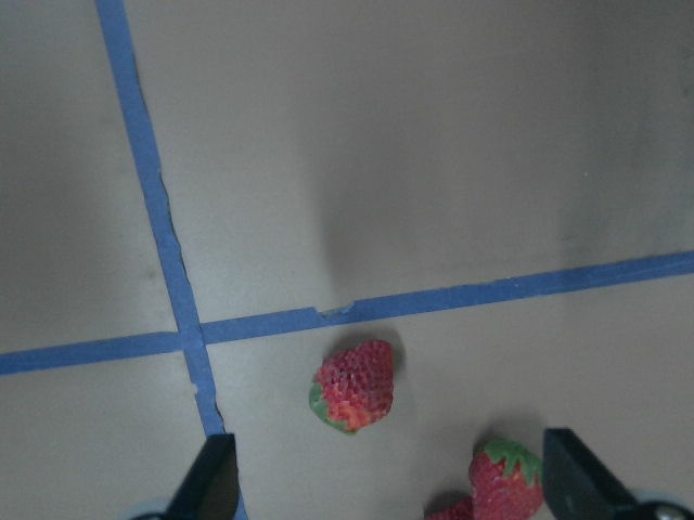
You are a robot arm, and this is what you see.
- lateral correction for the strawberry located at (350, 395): Left
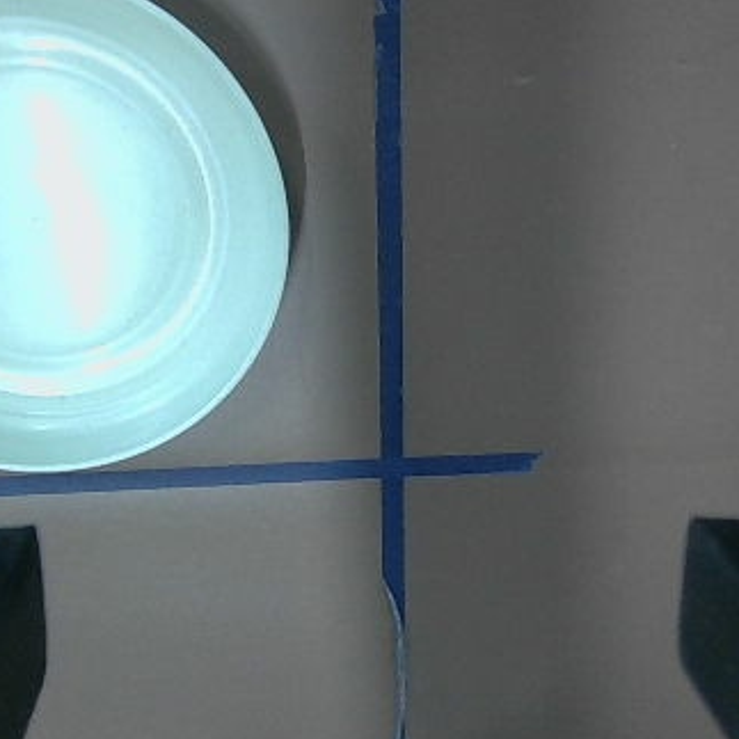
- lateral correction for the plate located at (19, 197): Left
